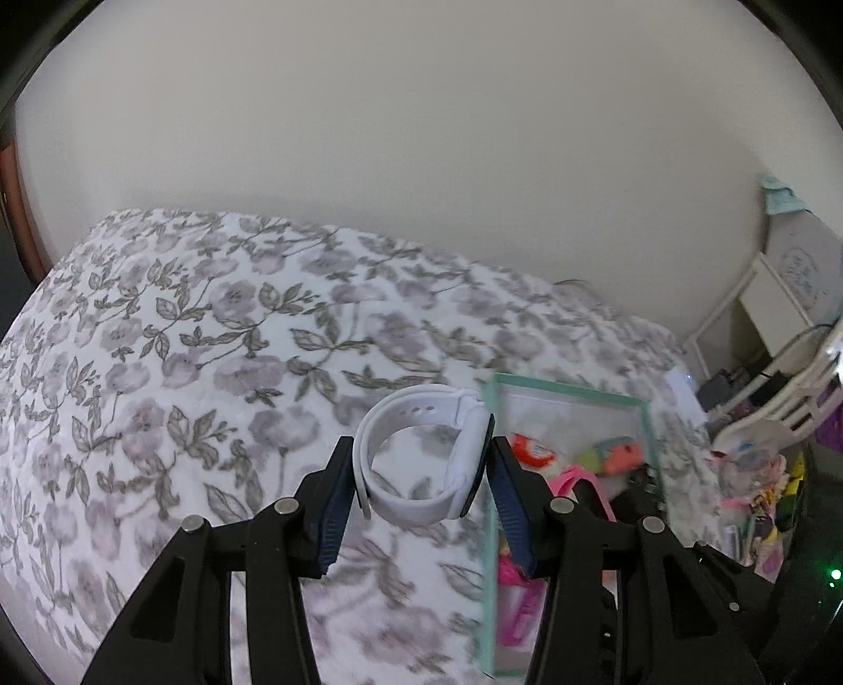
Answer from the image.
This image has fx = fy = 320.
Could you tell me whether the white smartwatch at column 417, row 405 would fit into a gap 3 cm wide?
No
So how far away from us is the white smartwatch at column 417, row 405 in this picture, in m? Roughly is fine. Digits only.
0.13
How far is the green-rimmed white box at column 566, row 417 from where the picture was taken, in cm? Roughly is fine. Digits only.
35
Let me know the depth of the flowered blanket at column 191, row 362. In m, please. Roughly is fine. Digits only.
0.29
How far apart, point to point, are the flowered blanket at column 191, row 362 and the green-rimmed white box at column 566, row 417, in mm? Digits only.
429
